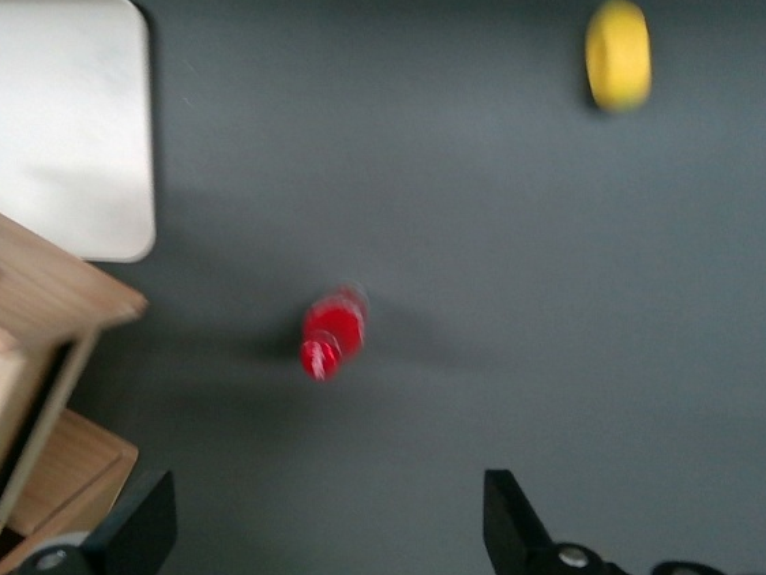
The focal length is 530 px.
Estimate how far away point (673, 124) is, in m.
0.505
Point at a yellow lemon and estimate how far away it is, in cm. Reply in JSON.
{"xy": [619, 55], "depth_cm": 44.6}
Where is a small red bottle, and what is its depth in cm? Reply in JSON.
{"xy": [330, 335], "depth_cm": 39.6}
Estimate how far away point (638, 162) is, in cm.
51.4
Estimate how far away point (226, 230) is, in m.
0.565
